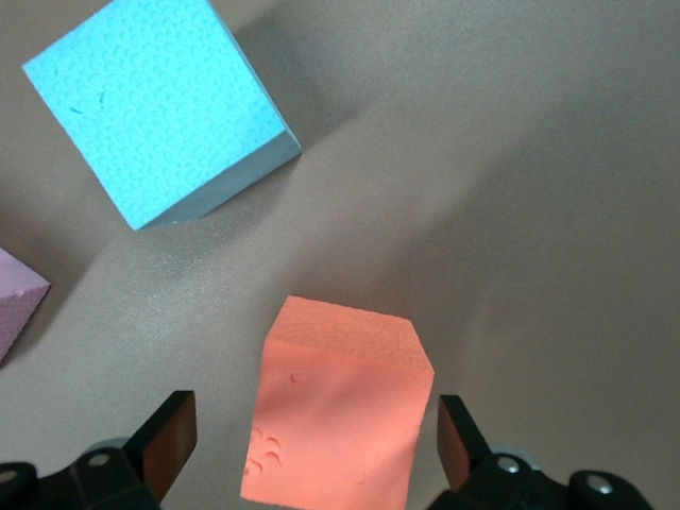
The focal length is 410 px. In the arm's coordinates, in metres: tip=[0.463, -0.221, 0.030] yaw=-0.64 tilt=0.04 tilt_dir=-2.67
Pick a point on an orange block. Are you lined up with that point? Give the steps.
Orange block: at (340, 414)
Going straight down, the gripper lands at: (317, 415)
Error right in the image ≈ 0.010 m
Error up in the image ≈ 0.011 m
Image right, in the arm's axes = (cos(yaw), sin(yaw)) = (cos(-0.64), sin(-0.64)) = (0.802, -0.597)
Image up, in the arm's axes = (-sin(yaw), cos(yaw)) = (0.597, 0.802)
Move = error right * image right + error up * image up = 0.010 * (0.802, -0.597) + 0.011 * (0.597, 0.802) = (0.015, 0.003) m
New position = tip + move = (0.463, -0.221) + (0.015, 0.003) = (0.478, -0.218) m
Distance to move = sqrt(0.015^2 + 0.003^2) = 0.015 m
Lined up (within 0.02 m)? 0.015 < 0.02, so yes
